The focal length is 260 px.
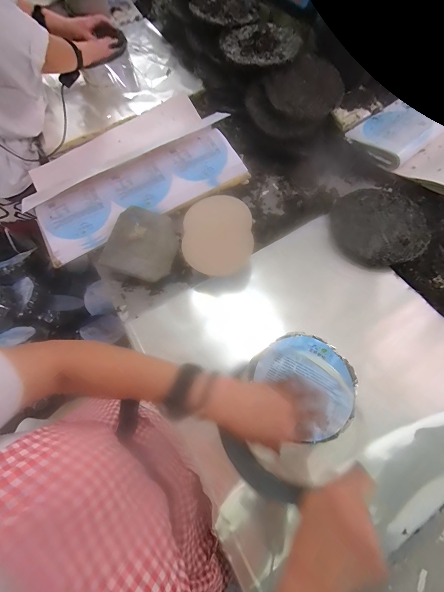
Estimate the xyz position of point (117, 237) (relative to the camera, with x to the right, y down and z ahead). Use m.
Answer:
(-0.225, -0.126, 0.552)

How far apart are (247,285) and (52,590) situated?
0.472 meters

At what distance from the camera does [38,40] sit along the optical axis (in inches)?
22.27

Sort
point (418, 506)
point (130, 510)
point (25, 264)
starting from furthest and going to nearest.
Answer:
point (25, 264), point (418, 506), point (130, 510)

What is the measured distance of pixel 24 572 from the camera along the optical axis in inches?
5.50

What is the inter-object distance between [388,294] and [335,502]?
0.399 meters

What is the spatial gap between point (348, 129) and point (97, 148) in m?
0.680

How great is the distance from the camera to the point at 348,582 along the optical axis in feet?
0.762

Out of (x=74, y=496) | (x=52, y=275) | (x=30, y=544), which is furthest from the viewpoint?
(x=52, y=275)

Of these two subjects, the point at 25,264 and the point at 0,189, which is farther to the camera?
the point at 25,264

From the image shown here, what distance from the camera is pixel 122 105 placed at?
2.574 ft

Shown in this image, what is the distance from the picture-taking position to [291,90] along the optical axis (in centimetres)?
62.3

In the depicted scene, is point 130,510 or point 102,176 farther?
point 102,176

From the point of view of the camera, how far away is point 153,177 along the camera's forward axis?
0.616 m

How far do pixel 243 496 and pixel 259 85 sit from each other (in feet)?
2.883

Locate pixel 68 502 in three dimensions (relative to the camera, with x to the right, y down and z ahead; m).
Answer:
(-0.104, 0.139, 0.173)

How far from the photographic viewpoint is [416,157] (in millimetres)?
640

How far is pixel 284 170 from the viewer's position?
2.167 ft

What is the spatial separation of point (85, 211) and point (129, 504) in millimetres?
585

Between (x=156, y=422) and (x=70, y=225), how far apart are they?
1.555 feet

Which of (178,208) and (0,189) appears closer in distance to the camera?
(178,208)

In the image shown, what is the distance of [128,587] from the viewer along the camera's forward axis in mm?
173

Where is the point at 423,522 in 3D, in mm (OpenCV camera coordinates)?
(293, 330, 373)
